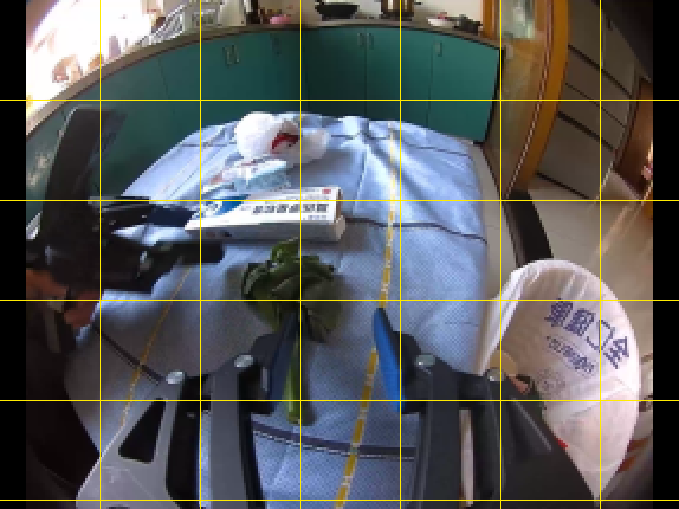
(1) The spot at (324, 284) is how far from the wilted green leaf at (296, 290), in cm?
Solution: 1.7
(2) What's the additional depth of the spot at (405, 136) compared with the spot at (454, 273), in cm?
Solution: 14.4
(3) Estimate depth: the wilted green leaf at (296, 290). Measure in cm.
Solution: 13.7
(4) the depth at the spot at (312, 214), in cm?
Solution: 17.2
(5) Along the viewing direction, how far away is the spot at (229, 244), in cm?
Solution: 19.3
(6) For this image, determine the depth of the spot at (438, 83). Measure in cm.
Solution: 114.0
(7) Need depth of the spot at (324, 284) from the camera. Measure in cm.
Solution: 14.4
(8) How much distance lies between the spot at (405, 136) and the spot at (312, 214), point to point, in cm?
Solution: 22.7
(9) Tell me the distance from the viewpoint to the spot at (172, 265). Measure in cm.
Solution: 13.5
